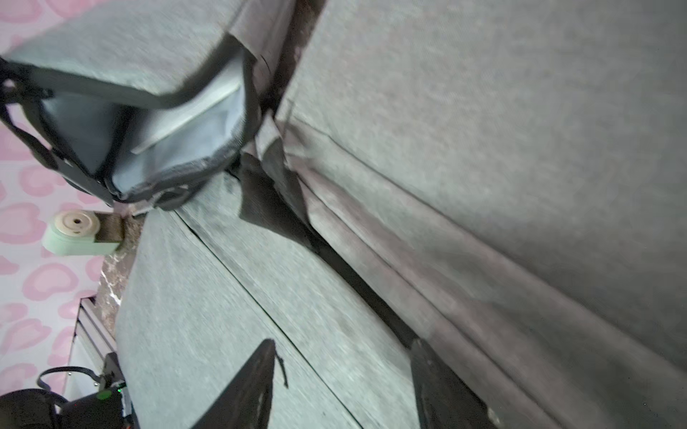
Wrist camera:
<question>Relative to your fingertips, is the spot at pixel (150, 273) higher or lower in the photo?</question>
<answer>The spot at pixel (150, 273) is higher in the photo.</answer>
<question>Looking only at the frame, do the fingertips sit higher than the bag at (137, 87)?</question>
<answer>No.</answer>
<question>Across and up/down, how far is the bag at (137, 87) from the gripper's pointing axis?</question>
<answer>It's 4.9in to the left and 3.5in up.</answer>
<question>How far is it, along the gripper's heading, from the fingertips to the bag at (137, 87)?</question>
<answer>Approx. 3.8in.</answer>
